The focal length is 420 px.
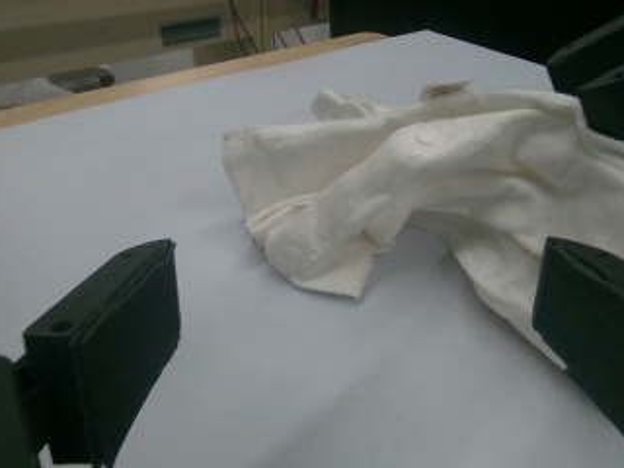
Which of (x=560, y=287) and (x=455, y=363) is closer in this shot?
(x=560, y=287)

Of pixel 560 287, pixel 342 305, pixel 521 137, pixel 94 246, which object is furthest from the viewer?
pixel 94 246

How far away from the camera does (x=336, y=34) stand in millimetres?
1403

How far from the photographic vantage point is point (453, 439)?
0.148 metres

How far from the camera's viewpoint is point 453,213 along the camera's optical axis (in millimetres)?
201

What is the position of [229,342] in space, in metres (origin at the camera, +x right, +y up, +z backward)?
(-0.035, -0.045, -0.177)

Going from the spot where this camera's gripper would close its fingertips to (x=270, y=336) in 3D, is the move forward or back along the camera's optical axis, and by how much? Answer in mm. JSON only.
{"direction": "forward", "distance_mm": 67}

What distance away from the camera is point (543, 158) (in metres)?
0.169

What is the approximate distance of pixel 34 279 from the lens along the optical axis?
0.660 feet

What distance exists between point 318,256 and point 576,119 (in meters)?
0.118

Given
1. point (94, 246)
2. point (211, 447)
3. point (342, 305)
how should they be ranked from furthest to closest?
point (94, 246)
point (342, 305)
point (211, 447)

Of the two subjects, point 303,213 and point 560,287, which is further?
point 303,213

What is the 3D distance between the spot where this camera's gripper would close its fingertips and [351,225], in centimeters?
7.3

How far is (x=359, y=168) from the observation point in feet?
0.592

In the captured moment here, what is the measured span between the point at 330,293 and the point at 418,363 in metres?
0.051

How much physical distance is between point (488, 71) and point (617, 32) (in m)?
0.303

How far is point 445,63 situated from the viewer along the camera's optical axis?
0.463 metres

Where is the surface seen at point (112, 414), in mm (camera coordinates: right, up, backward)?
(-33, -30, -69)

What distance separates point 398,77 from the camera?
42.3cm

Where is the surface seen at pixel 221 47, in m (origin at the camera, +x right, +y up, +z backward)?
(-0.353, 0.726, -1.634)

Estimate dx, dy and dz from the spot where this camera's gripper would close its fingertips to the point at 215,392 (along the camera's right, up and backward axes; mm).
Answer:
(-47, -54, -47)

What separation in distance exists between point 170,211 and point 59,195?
0.237 feet

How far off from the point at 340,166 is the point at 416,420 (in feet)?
0.373

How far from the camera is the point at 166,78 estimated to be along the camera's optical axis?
0.461 m

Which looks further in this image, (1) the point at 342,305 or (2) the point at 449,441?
(1) the point at 342,305

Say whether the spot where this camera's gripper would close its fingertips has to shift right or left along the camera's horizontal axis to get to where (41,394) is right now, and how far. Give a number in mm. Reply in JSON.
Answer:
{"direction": "left", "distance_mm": 49}
